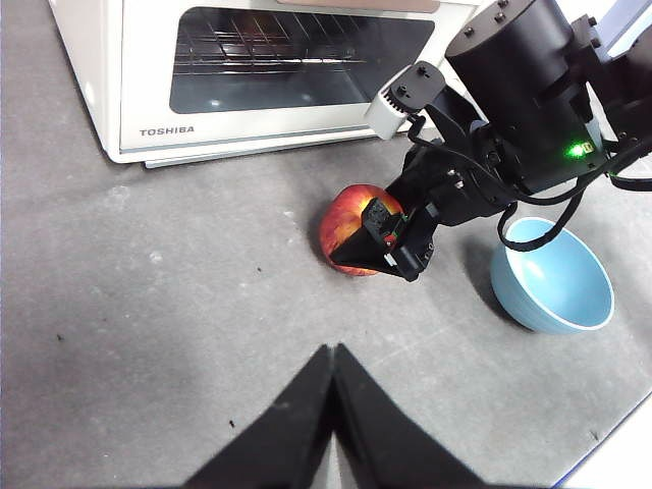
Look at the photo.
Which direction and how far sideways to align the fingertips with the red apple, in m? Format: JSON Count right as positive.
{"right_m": 0.006}
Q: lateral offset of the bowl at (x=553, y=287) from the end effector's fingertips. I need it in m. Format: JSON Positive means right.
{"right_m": 0.228}
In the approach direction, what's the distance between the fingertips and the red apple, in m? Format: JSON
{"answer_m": 0.252}
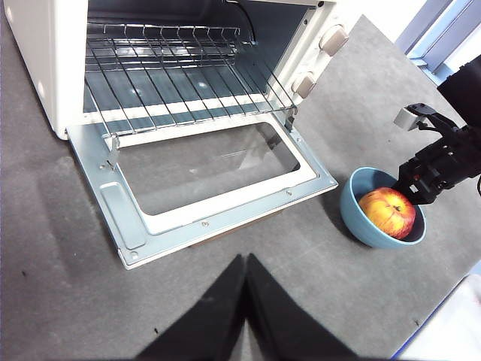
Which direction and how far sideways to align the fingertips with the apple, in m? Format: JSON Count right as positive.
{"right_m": 0.179}
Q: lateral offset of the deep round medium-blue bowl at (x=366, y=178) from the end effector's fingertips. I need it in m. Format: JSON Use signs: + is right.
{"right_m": 0.171}
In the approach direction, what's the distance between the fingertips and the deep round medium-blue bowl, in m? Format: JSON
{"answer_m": 0.355}
